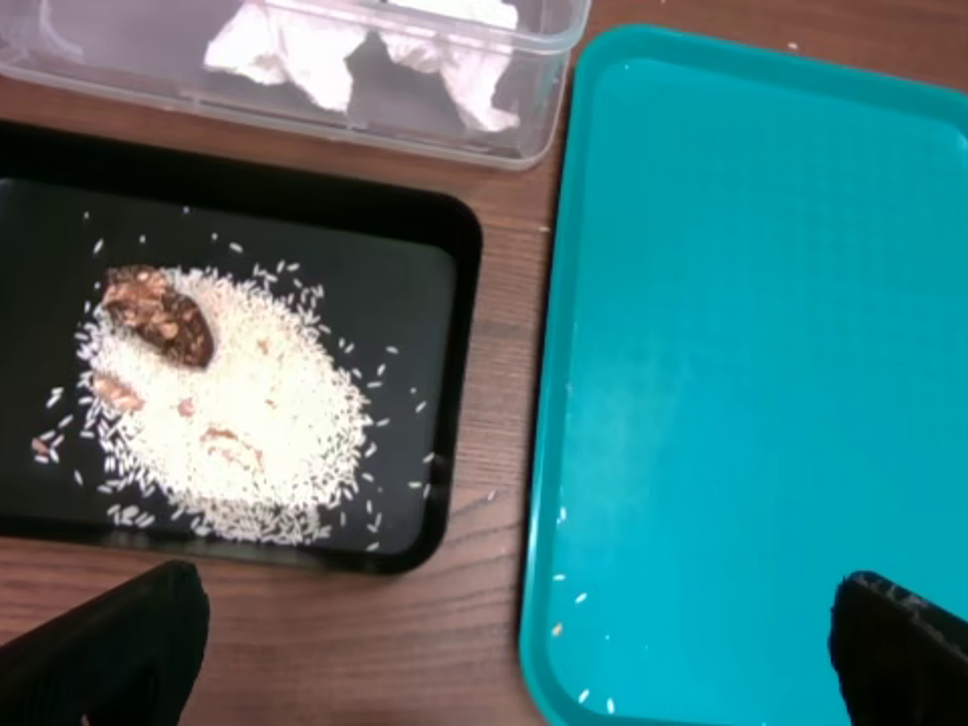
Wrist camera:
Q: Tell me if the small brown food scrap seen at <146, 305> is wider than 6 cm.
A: no
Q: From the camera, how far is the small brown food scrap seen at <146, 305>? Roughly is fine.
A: 30 cm
